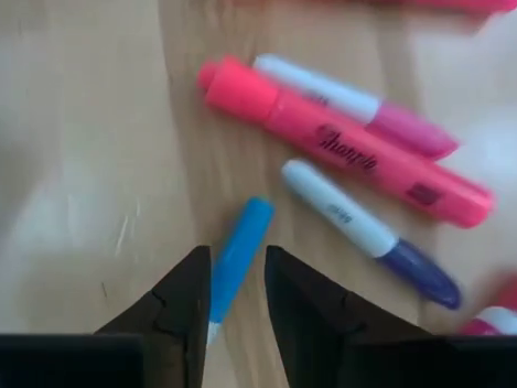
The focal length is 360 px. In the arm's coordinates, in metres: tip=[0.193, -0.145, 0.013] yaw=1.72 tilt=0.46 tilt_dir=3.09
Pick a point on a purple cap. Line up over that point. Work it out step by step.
Purple cap: pixel (421, 273)
Going straight down, the gripper lands at: (229, 260)
Error right in the picture ≈ 0.074 m
Error up in the picture ≈ -0.005 m
Picture right, in the arm's axes = (cos(yaw), sin(yaw)) = (cos(1.72), sin(1.72)) = (-0.149, 0.989)
Picture up, in the arm's axes = (-sin(yaw), cos(yaw)) = (-0.989, -0.149)
Move = error right * picture right + error up * picture up = 0.074 * (-0.149, 0.989) + (-0.005) * (-0.989, -0.149) = (-0.006, 0.074) m
Goal = tip + move = (0.193, -0.145) + (-0.006, 0.074) = (0.187, -0.071) m
Distance to move = sqrt((-0.006)^2 + 0.074^2) = 0.074 m
Lined up already (within 0.02 m)? 0.074 >= 0.02, so no
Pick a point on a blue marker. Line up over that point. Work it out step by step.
Blue marker: pixel (238, 261)
Going straight down, the gripper lands at: (229, 260)
Error right in the picture ≈ 0.003 m
Error up in the picture ≈ 0.000 m
Picture right, in the arm's axes = (cos(yaw), sin(yaw)) = (cos(1.72), sin(1.72)) = (-0.149, 0.989)
Picture up, in the arm's axes = (-sin(yaw), cos(yaw)) = (-0.989, -0.149)
Move = error right * picture right + error up * picture up = 0.003 * (-0.149, 0.989) + 0.000 * (-0.989, -0.149) = (0.000, 0.003) m
Goal = tip + move = (0.193, -0.145) + (0.000, 0.003) = (0.193, -0.142) m
Distance to move = sqrt(0.000^2 + 0.003^2) = 0.003 m
Lined up already (within 0.02 m)? 0.003 < 0.02, so yes
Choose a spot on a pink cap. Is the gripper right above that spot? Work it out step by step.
Pink cap: pixel (416, 131)
Going straight down, the gripper lands at: (229, 260)
Error right in the picture ≈ 0.073 m
Error up in the picture ≈ 0.050 m
Picture right, in the arm's axes = (cos(yaw), sin(yaw)) = (cos(1.72), sin(1.72)) = (-0.149, 0.989)
Picture up, in the arm's axes = (-sin(yaw), cos(yaw)) = (-0.989, -0.149)
Move = error right * picture right + error up * picture up = 0.073 * (-0.149, 0.989) + 0.050 * (-0.989, -0.149) = (-0.060, 0.065) m
Goal = tip + move = (0.193, -0.145) + (-0.060, 0.065) = (0.133, -0.080) m
Distance to move = sqrt((-0.060)^2 + 0.065^2) = 0.088 m
Lined up (within 0.02 m)? 0.088 >= 0.02, so no
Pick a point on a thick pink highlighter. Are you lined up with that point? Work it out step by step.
Thick pink highlighter: pixel (343, 144)
Going straight down, the gripper lands at: (229, 260)
Error right in the picture ≈ 0.041 m
Error up in the picture ≈ 0.042 m
Picture right, in the arm's axes = (cos(yaw), sin(yaw)) = (cos(1.72), sin(1.72)) = (-0.149, 0.989)
Picture up, in the arm's axes = (-sin(yaw), cos(yaw)) = (-0.989, -0.149)
Move = error right * picture right + error up * picture up = 0.041 * (-0.149, 0.989) + 0.042 * (-0.989, -0.149) = (-0.048, 0.034) m
Goal = tip + move = (0.193, -0.145) + (-0.048, 0.034) = (0.145, -0.111) m
Distance to move = sqrt((-0.048)^2 + 0.034^2) = 0.059 m
Lined up (within 0.02 m)? 0.059 >= 0.02, so no
